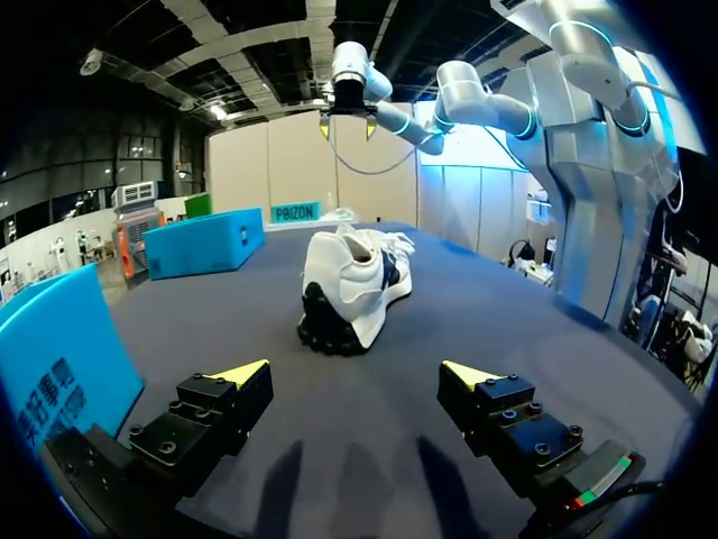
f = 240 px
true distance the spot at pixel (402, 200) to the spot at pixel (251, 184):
1.7 m.
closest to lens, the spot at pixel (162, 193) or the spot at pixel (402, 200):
The spot at pixel (402, 200).
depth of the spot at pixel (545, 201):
2.1 m.
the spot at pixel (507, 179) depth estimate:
2.2 m.
